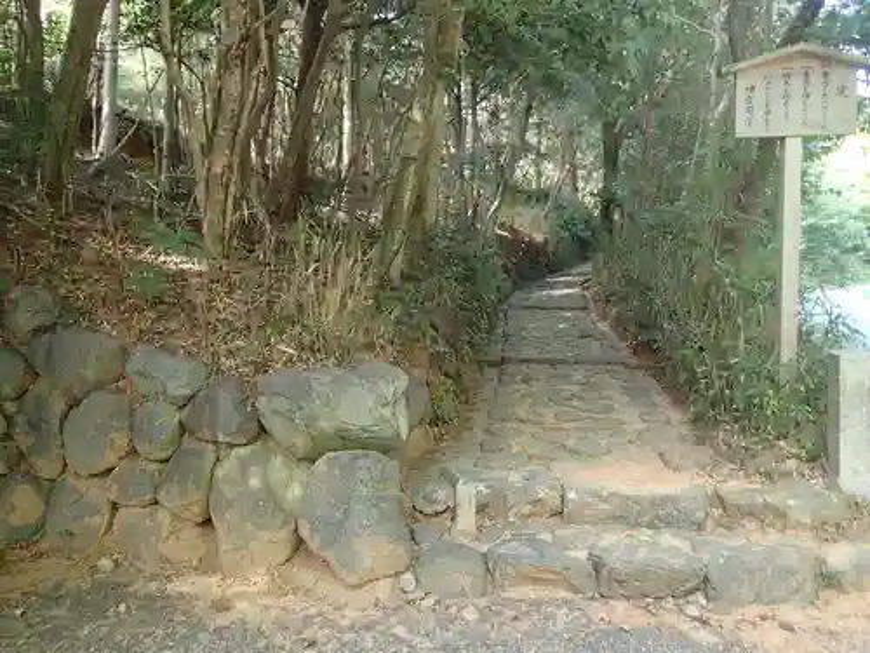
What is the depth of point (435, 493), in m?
3.748
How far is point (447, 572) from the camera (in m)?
3.381
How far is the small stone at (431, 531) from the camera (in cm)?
362.5
